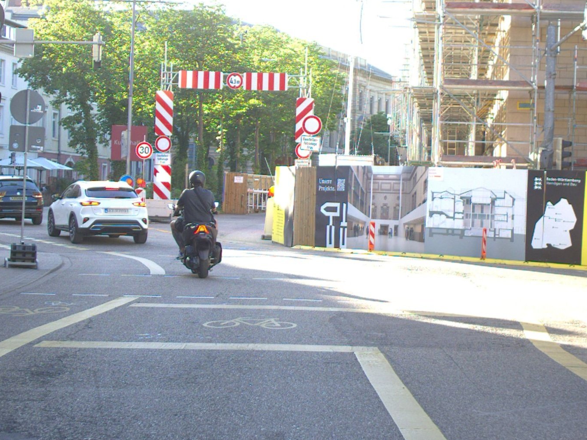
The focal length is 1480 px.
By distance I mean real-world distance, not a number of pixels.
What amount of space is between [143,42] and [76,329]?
59939mm

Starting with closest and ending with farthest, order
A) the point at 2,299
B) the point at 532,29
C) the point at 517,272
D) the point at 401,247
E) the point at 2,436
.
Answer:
the point at 2,436 < the point at 2,299 < the point at 517,272 < the point at 401,247 < the point at 532,29

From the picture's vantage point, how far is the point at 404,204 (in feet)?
111

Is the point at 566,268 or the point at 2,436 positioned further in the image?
the point at 566,268

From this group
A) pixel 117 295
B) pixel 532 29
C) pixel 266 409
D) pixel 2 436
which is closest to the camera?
pixel 2 436

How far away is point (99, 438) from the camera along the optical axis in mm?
8946

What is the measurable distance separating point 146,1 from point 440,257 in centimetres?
4468

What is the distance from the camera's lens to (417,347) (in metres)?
14.7

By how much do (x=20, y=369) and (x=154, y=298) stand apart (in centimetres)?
754

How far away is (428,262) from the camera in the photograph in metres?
32.3

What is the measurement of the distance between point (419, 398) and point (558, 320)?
26.4 ft

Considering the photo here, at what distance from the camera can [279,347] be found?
14.1 metres

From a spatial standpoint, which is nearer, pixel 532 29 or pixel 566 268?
pixel 566 268

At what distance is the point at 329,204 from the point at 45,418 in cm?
2648

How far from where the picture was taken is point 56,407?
10.1m

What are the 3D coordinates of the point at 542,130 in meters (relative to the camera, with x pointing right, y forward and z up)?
(6.80, 40.64, 2.45)

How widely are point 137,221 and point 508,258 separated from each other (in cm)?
883

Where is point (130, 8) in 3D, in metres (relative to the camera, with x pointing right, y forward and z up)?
(-8.05, 72.89, 10.39)

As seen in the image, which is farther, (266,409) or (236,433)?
(266,409)

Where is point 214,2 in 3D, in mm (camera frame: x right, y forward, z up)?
(-3772, 70219, 10237)

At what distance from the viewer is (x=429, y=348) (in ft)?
47.9

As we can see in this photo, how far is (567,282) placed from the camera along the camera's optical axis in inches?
1096

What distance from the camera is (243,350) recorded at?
1380 centimetres
